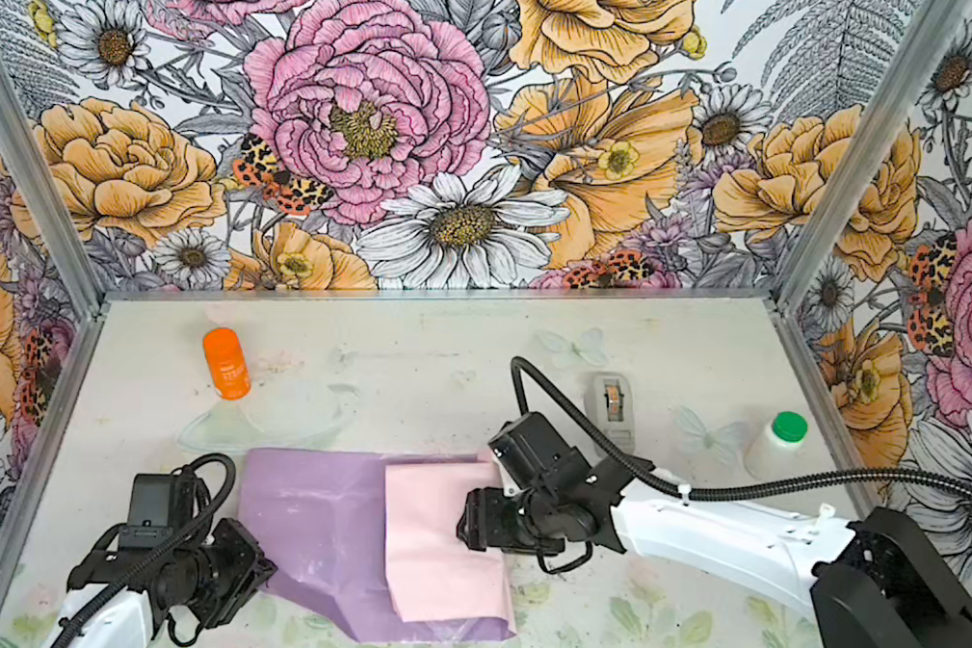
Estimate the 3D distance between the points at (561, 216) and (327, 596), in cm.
68.1
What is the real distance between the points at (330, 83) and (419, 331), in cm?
40.9
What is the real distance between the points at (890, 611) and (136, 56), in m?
1.008
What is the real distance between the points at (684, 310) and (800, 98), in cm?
36.6
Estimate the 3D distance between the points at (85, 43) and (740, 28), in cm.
85.1
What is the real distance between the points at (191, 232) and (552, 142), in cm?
58.9
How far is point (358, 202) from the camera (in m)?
1.147
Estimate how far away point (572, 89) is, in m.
1.015
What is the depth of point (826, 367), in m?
1.193
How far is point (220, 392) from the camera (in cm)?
109.9
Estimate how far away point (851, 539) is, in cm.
49.0
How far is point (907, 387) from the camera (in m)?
0.995
